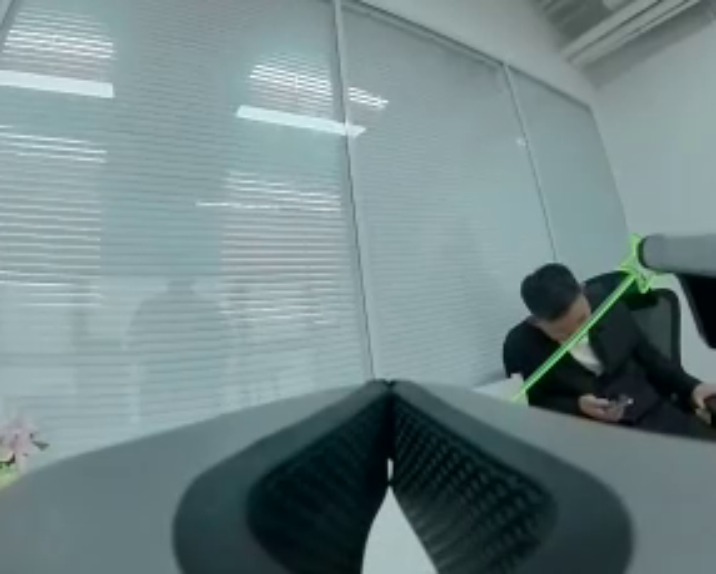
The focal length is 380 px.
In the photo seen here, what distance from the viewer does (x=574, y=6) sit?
218.9cm

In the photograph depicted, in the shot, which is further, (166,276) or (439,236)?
(439,236)

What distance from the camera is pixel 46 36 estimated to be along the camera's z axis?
2.329 ft

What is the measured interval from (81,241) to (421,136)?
1.165 m

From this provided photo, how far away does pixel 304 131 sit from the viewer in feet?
3.614

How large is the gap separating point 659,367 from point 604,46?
226.9 cm

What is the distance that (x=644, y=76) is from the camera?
203.0 centimetres

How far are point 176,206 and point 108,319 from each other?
31.5cm

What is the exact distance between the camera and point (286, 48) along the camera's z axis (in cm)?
109.6

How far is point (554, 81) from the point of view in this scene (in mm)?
2029

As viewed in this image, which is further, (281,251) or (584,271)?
(584,271)

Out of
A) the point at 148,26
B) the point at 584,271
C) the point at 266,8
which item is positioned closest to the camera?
the point at 148,26

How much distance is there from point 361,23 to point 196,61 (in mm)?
719

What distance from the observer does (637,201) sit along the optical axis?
7.231 ft

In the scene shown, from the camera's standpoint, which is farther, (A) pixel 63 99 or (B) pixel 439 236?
(B) pixel 439 236

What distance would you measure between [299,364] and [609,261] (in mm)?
1950

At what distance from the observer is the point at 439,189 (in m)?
1.359

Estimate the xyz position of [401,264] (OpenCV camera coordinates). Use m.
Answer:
(0.142, -0.071, 1.226)

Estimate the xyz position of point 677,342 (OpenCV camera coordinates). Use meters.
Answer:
(1.253, 0.287, 1.256)

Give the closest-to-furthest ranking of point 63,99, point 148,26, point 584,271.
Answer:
point 63,99 → point 148,26 → point 584,271

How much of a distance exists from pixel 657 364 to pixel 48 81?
2.074 m

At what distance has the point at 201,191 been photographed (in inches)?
36.76

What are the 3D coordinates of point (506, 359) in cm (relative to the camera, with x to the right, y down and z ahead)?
(51.0, 26.7, 128.4)
